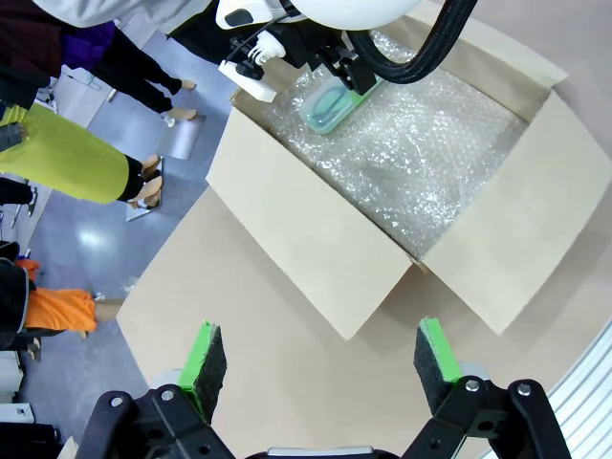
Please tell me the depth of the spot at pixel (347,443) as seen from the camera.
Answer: 40.8 centimetres.
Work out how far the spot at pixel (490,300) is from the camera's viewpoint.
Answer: 30.8 centimetres.
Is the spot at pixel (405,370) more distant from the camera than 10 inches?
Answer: Yes.
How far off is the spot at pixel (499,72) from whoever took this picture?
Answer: 34.4 centimetres.
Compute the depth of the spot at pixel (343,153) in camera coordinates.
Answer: 48.6 centimetres.
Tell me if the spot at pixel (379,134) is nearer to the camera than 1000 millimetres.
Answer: Yes.
